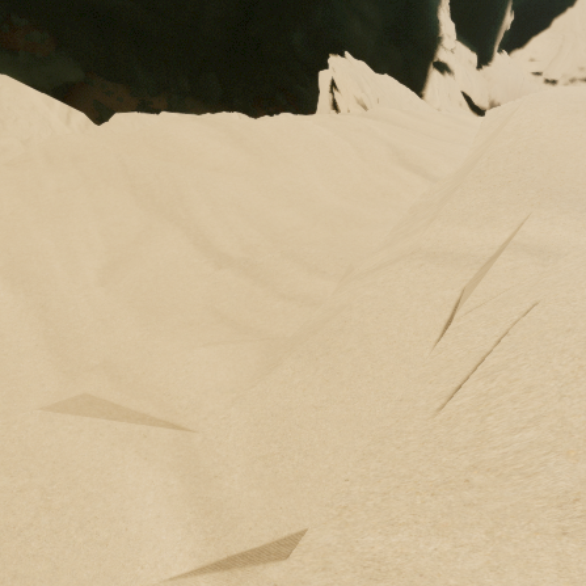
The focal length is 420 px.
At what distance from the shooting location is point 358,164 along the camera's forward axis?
6402mm

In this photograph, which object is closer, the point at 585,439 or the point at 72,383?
the point at 585,439

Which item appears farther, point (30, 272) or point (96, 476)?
point (30, 272)

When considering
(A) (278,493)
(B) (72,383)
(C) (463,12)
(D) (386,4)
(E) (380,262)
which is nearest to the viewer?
(A) (278,493)

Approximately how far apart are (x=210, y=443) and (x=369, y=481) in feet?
3.70

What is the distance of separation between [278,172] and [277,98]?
2705 centimetres

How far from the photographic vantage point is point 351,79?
16.4 metres

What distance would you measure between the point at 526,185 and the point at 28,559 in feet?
11.9

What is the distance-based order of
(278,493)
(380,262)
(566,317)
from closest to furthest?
(566,317) < (278,493) < (380,262)

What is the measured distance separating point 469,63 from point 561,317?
4438 centimetres

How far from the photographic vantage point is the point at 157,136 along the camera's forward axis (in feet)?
24.8

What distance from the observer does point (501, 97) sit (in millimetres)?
35879

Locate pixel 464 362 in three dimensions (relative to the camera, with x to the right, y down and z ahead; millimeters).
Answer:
(790, 314, 1877)

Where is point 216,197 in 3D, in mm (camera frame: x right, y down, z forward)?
(-1028, -1340, 5850)

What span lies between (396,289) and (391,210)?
2.85 m

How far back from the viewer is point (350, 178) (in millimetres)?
6239

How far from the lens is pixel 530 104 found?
3.45m

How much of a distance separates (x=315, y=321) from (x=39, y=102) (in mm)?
11250

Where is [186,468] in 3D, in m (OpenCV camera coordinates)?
(-0.59, 0.98, 2.50)

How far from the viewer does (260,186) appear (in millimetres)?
6066

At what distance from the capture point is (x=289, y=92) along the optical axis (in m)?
31.5

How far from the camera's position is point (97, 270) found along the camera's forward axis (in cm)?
506

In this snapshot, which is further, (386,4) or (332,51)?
(386,4)
